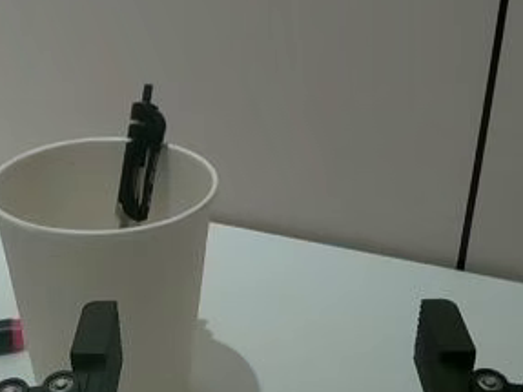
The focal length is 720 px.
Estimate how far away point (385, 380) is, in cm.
34.2
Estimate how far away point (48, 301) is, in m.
0.254
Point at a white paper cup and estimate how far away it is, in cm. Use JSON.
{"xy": [71, 256], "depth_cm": 23.9}
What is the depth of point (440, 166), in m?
0.422
